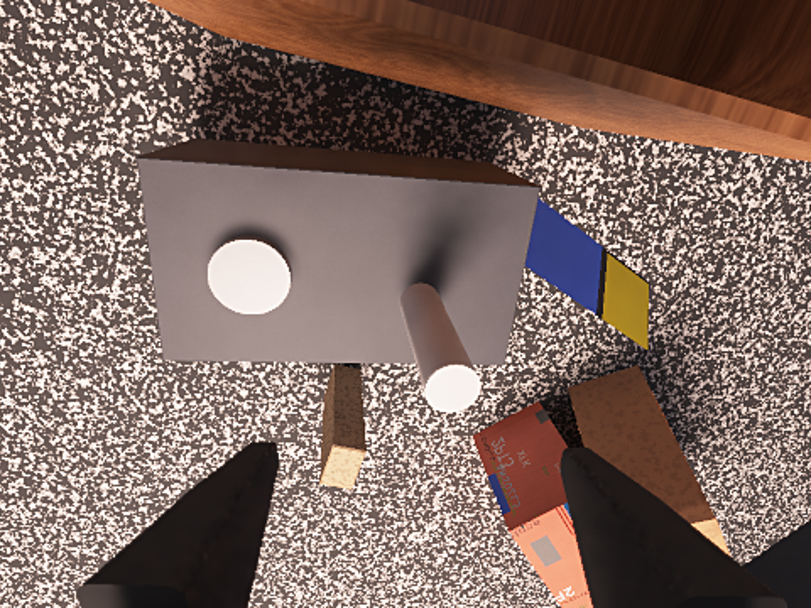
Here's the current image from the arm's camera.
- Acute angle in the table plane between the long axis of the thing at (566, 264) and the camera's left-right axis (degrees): 35
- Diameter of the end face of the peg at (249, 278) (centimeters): 3.2
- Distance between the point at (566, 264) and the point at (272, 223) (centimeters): 16.7
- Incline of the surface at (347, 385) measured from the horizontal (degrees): 90
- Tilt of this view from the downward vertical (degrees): 25
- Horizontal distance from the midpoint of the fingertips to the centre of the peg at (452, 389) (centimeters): 1.7
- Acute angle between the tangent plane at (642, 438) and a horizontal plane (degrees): 90
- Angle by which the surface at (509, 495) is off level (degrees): 90
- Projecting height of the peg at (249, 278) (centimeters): 0.6
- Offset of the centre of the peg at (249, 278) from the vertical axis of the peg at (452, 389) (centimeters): 7.2
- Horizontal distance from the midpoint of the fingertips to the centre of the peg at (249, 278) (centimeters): 5.5
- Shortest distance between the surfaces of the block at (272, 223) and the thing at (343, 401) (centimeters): 4.6
